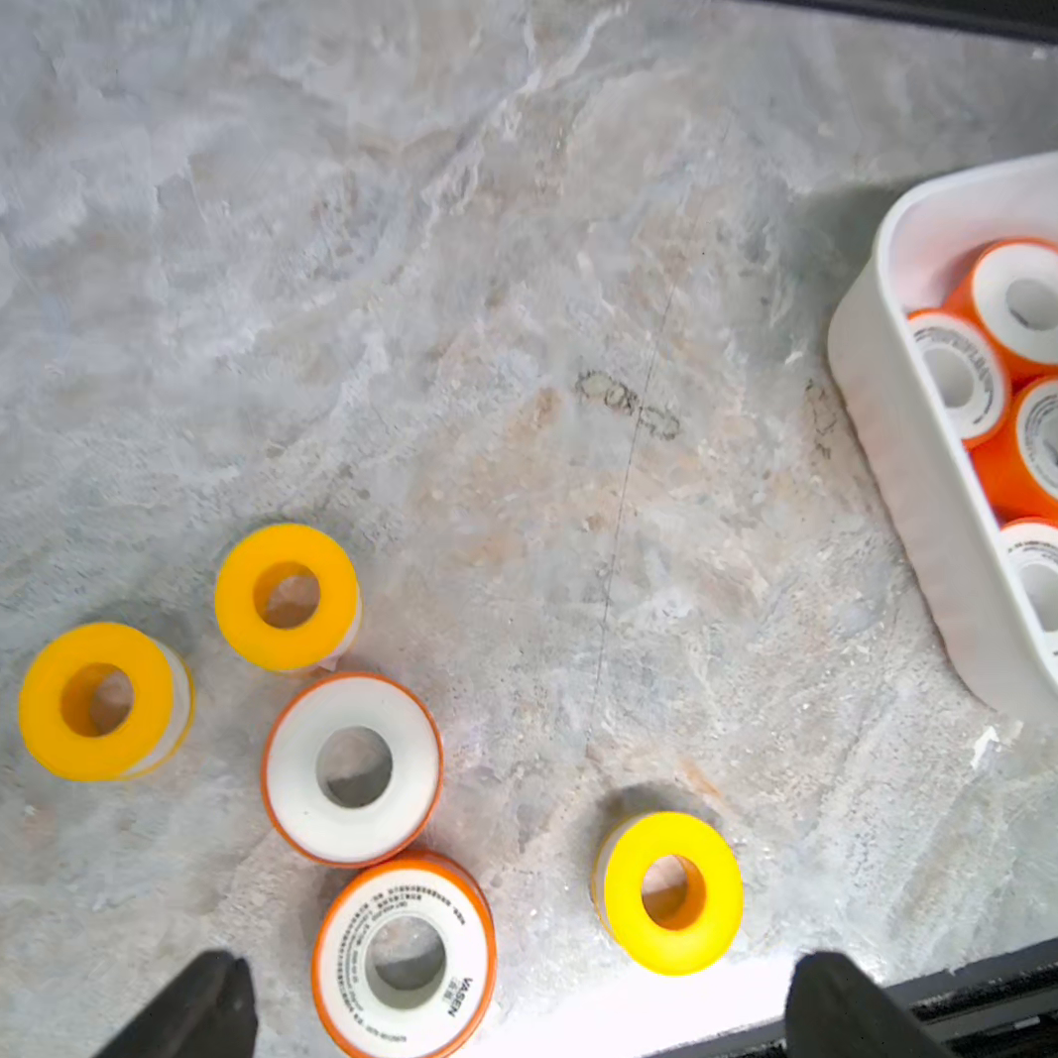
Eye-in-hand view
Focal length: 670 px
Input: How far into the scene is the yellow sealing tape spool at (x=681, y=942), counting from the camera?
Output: Roughly 10.7 inches from the viewpoint.
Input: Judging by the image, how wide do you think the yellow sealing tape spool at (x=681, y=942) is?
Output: It's about 2.4 inches across.
